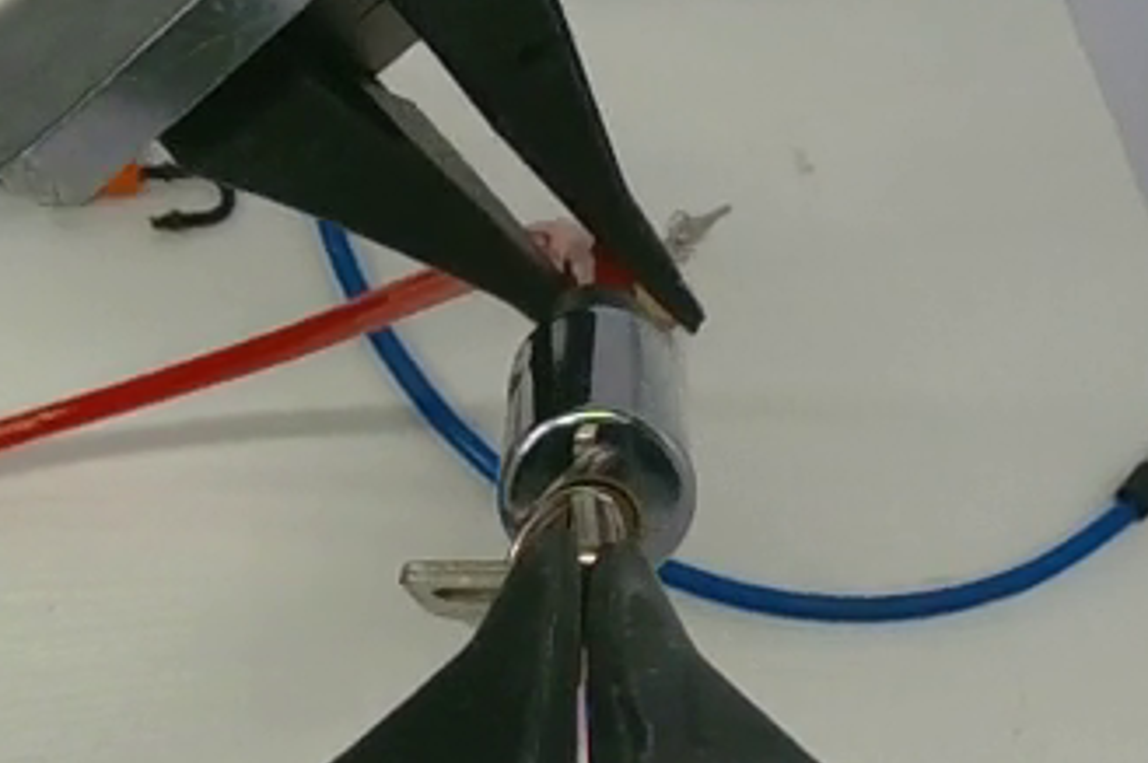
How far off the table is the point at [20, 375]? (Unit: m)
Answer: 0.000 m
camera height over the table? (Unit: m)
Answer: 0.558 m
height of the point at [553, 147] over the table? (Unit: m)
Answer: 0.375 m
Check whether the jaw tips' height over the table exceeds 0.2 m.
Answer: Yes
